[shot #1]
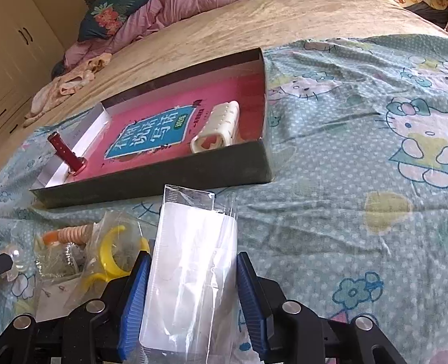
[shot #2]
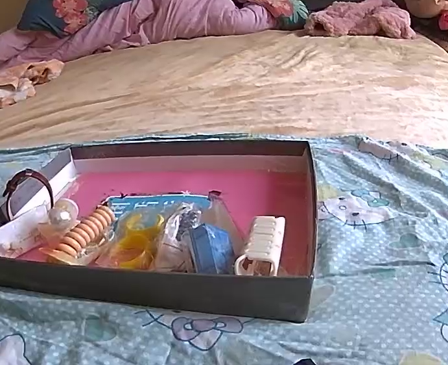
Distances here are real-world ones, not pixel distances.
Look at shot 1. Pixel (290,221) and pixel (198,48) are 560 millimeters apart.
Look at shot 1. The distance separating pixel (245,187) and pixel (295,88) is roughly 163 millimeters.
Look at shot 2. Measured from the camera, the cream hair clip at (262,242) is 273 millimeters away.
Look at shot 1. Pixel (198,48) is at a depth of 573 millimeters.
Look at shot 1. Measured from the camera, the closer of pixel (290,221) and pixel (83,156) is pixel (290,221).
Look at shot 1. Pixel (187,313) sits 95 millimeters from the camera.
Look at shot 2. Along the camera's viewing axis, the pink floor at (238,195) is 410 millimeters out.
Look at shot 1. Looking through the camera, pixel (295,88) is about 282 millimeters away.
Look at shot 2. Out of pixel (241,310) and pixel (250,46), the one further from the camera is pixel (250,46).
